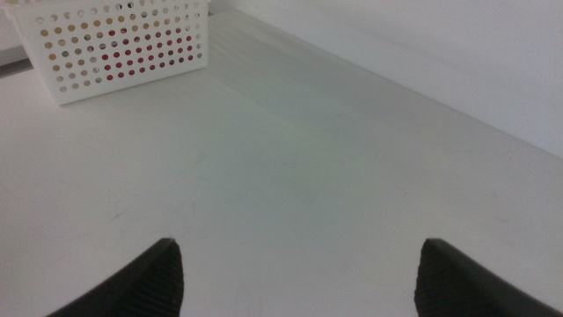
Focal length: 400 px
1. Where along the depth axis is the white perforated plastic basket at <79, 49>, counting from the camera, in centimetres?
52.8 cm
